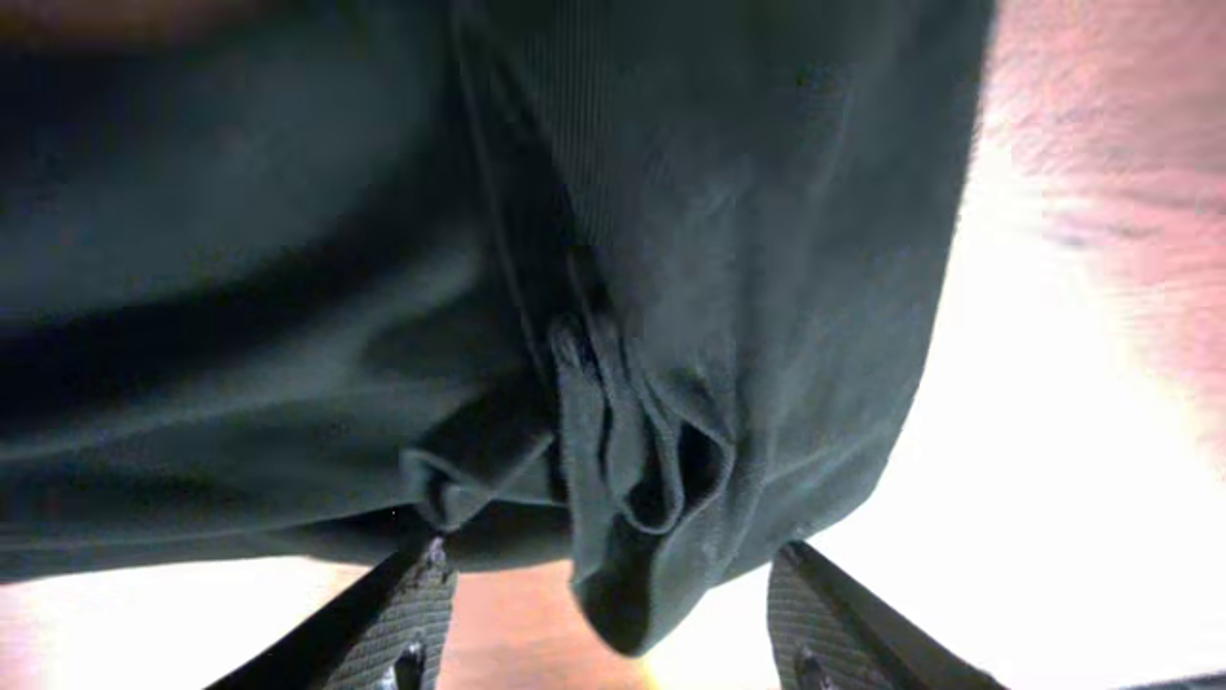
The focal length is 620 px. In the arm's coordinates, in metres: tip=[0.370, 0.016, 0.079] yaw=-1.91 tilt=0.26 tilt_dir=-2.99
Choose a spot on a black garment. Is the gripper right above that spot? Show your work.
Black garment: at (470, 265)
Spot straight below the gripper: (571, 297)
Offset right in the picture: about -0.024 m
Offset up in the picture: about 0.006 m
Picture right, in the arm's axes = (cos(yaw), sin(yaw)) = (cos(-1.91), sin(-1.91)) = (-0.333, -0.943)
Picture up, in the arm's axes = (-sin(yaw), cos(yaw)) = (0.943, -0.333)
Move = offset right * picture right + offset up * picture up = -0.024 * (-0.333, -0.943) + 0.006 * (0.943, -0.333) = (0.014, 0.021) m
Target = tip + move = (0.370, 0.016) + (0.014, 0.021) = (0.384, 0.037) m
Length of the move = sqrt(0.014^2 + 0.021^2) = 0.025 m
Lined up (within 0.02 m)? 0.025 >= 0.02, so no
